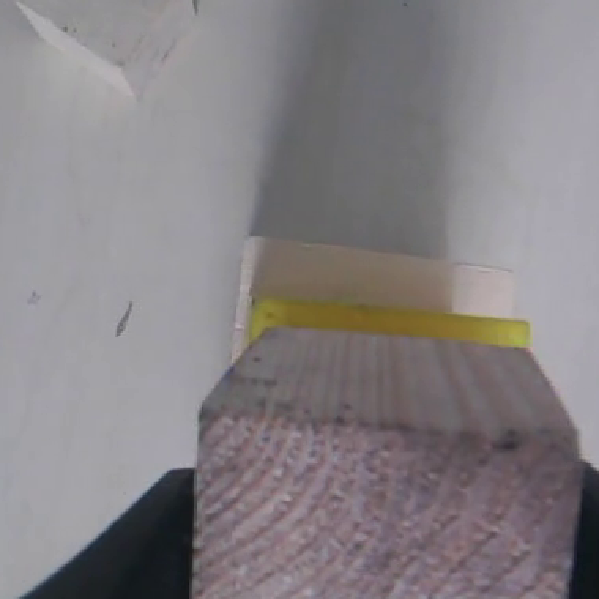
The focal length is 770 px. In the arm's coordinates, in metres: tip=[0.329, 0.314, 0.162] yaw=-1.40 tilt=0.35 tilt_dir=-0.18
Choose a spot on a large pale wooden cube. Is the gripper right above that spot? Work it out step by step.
Large pale wooden cube: at (119, 14)
Spot straight below the gripper: (376, 524)
Offset right in the picture ≈ -0.064 m
Offset up in the picture ≈ 0.125 m
Picture right, in the arm's axes = (cos(yaw), sin(yaw)) = (cos(-1.40), sin(-1.40)) = (0.170, -0.985)
Picture up, in the arm's axes = (-sin(yaw), cos(yaw)) = (0.985, 0.170)
Move = offset right × picture right + offset up × picture up = -0.064 × (0.170, -0.985) + 0.125 × (0.985, 0.170) = (0.112, 0.084) m
New position = tip + move = (0.329, 0.314) + (0.112, 0.084) = (0.441, 0.398) m
Length of the move = √(0.112² + 0.084²) = 0.140 m
Lined up (within 0.02 m)? 0.140 ≥ 0.02, so no
